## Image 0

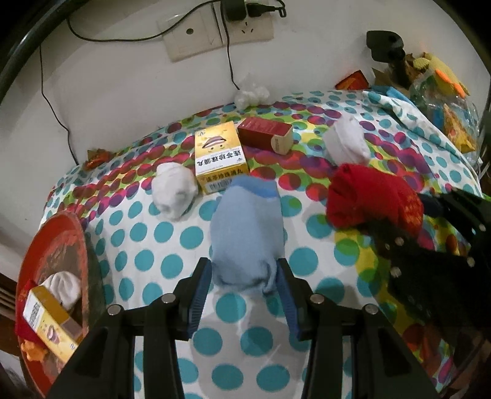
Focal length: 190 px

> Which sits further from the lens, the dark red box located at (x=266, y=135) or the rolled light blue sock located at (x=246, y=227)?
dark red box
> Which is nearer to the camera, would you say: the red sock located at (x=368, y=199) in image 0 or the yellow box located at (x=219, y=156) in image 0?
red sock
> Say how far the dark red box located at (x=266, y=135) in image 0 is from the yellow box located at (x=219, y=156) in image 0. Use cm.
6
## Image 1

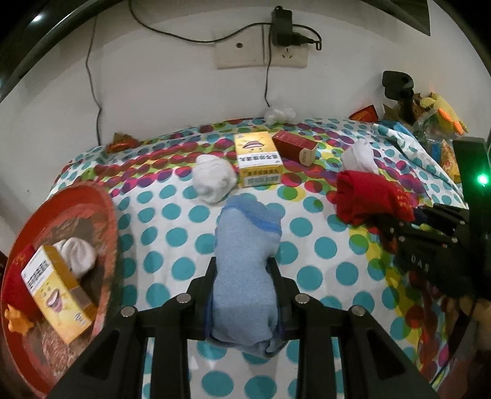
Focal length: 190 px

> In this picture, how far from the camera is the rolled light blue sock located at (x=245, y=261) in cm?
10
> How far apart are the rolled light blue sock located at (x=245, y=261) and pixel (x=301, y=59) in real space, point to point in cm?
37
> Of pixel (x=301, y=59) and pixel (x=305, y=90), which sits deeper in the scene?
pixel (x=305, y=90)
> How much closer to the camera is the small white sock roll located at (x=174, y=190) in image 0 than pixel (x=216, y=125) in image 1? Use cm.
17
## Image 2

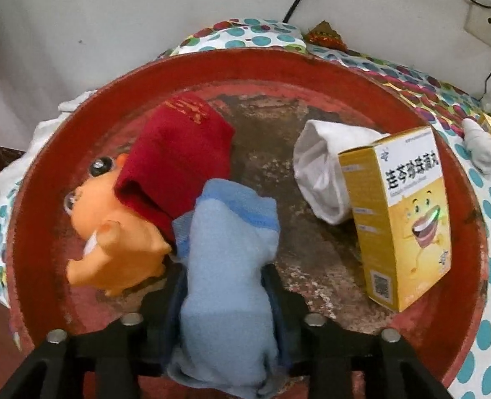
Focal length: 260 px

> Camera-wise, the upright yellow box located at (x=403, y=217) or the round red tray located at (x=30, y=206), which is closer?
upright yellow box
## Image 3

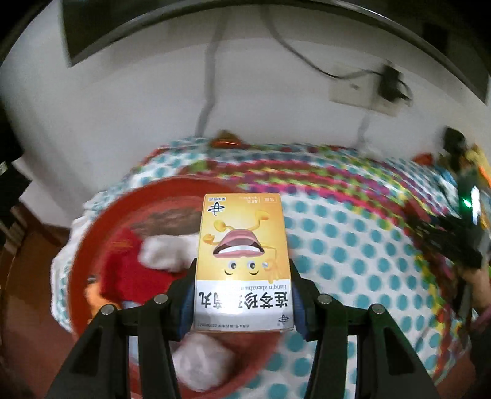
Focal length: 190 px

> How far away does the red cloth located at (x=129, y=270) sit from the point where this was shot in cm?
18
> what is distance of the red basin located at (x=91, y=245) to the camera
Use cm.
24
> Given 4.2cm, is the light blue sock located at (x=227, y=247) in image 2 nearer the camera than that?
No
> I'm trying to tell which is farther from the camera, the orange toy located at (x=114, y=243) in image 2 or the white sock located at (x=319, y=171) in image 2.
white sock
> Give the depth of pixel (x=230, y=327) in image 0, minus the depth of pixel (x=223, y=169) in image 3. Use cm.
-23
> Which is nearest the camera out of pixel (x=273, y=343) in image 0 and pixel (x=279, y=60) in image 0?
pixel (x=273, y=343) in image 0
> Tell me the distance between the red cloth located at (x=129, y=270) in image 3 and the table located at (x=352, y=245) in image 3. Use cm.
30
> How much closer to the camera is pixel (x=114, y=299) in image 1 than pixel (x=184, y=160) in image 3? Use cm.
22
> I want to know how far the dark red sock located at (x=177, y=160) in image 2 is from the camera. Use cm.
12
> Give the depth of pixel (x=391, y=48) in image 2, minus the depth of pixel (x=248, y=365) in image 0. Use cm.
20
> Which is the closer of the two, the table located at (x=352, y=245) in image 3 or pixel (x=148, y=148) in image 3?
table located at (x=352, y=245) in image 3
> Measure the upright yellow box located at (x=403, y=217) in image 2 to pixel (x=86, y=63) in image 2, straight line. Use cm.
67
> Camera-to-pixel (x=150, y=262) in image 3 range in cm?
18
